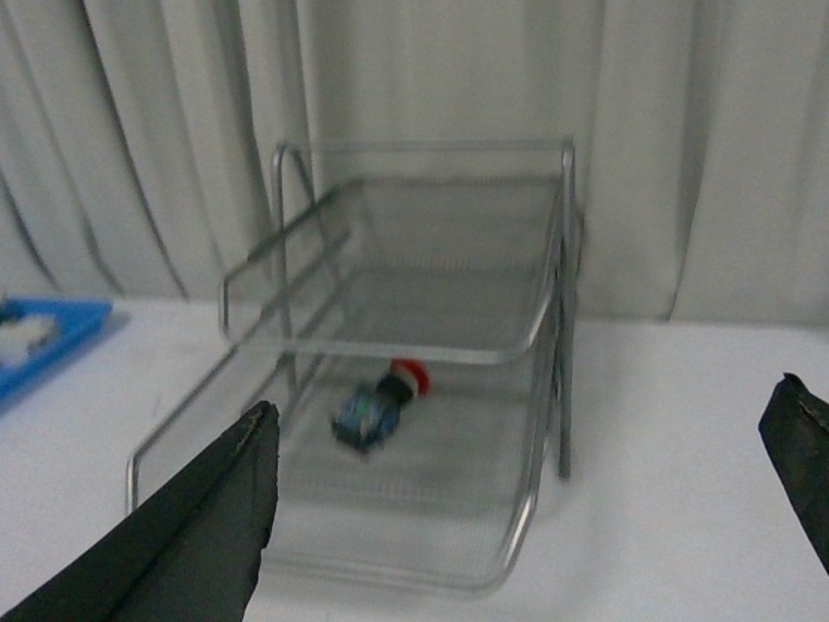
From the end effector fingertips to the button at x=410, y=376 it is 373mm.
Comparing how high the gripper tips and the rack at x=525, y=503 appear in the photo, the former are higher.
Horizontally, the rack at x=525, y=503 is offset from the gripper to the right.
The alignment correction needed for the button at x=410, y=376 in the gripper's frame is 40mm left and 235mm down.
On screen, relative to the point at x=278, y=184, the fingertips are lower.
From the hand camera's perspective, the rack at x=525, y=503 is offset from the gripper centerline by 215mm down.
